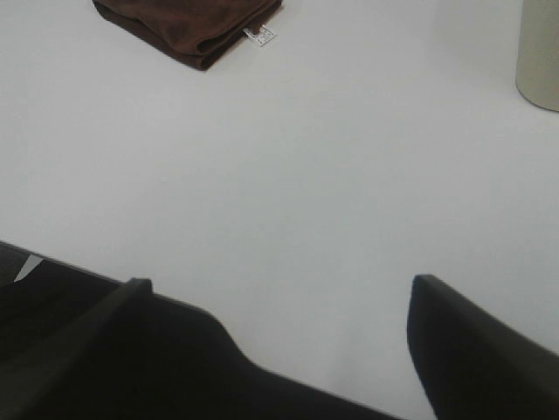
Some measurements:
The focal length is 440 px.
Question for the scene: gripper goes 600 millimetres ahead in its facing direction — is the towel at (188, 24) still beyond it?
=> no
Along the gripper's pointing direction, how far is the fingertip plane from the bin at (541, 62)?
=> around 11.7 inches
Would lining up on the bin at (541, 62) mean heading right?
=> yes
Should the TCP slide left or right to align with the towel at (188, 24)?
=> left
